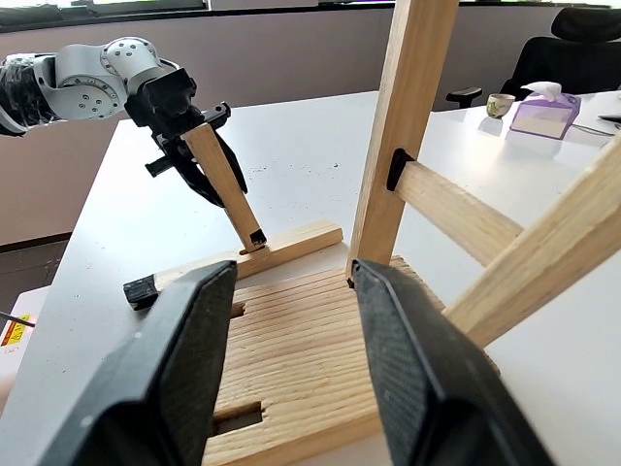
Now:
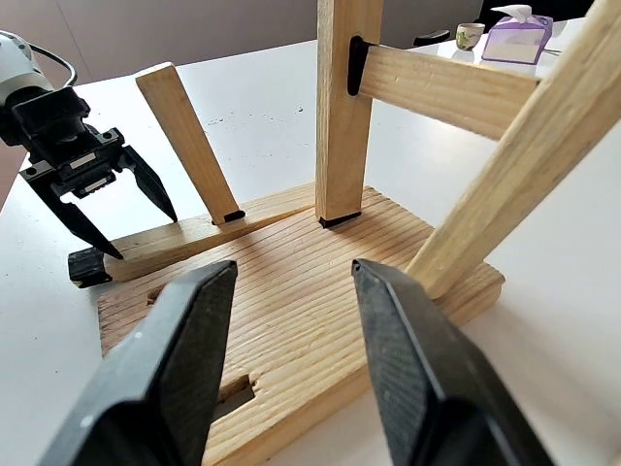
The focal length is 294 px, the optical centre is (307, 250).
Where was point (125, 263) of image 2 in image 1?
hidden
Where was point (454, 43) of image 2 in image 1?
[484, 109]
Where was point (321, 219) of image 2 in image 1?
[349, 280]
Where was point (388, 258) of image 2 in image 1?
hidden
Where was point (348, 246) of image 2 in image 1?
hidden
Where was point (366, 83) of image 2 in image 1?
[400, 187]
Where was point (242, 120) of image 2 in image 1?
[284, 170]
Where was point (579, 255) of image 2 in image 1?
[583, 341]
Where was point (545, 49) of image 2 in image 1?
[574, 124]
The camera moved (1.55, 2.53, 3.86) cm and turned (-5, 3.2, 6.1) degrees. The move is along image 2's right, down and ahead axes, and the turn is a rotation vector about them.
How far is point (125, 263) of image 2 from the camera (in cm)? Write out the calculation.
In image 1: hidden, so can't triangulate
Depth by eye ≈ 23.8 cm
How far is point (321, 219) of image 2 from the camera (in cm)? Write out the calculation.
In image 1: (349, 280)
Lens distortion: small
With the camera's turn undone = (349, 280) rotated by (5, -3.2, -6.1) degrees = (334, 250)
Disparity in y = 250 - 219 = 31 px
Pixels from centre = 250 - 250 = 0 px
Depth = (focal length · move down - pixels from centre · move ahead) / disparity = (294 · 2.53 - 0 · 3.86) / 31 = (743.82 - 0) / 31 = 743.82 / 31 = 24.0 cm
